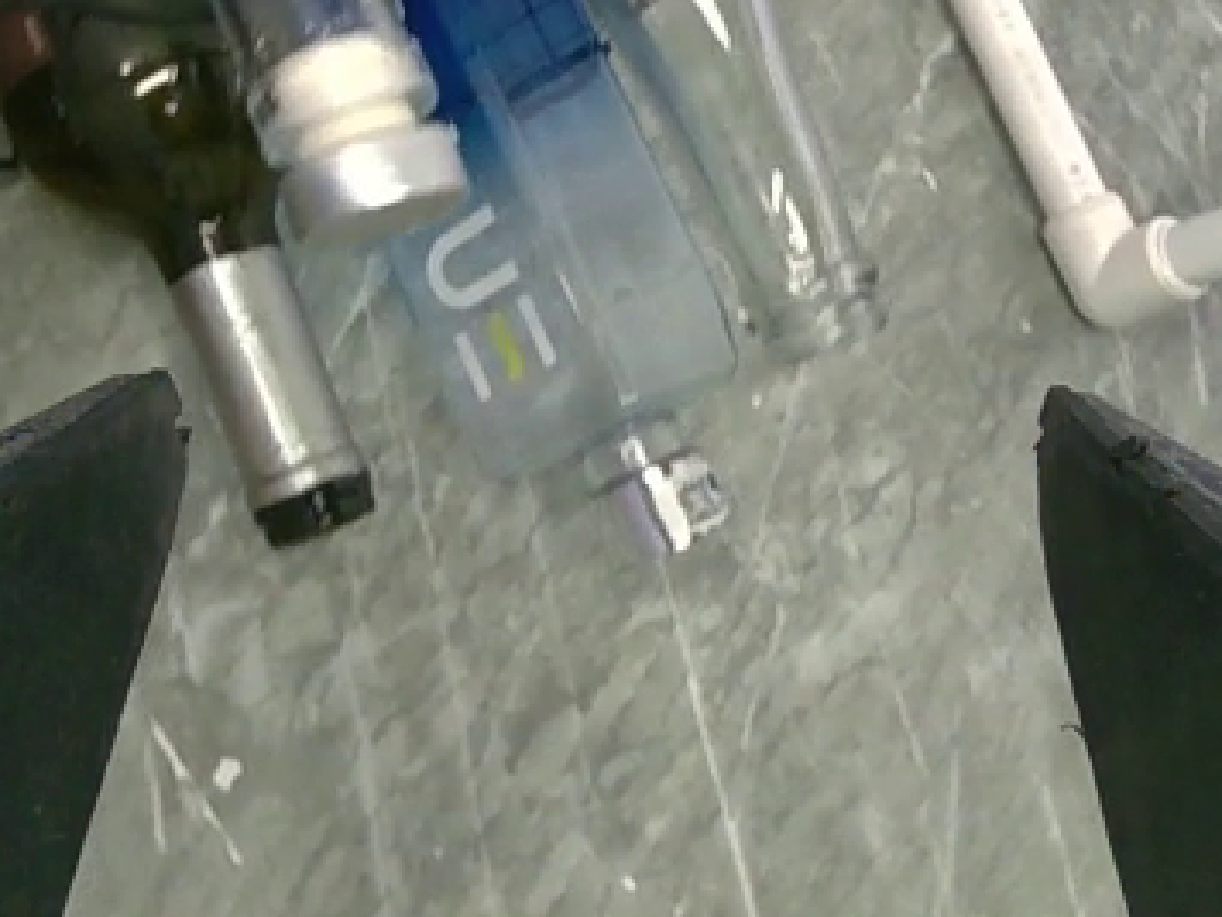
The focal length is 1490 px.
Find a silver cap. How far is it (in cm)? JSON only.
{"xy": [372, 190], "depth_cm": 25.9}
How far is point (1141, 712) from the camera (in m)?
0.12
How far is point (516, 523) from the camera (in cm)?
43.2
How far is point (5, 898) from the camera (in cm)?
11.1
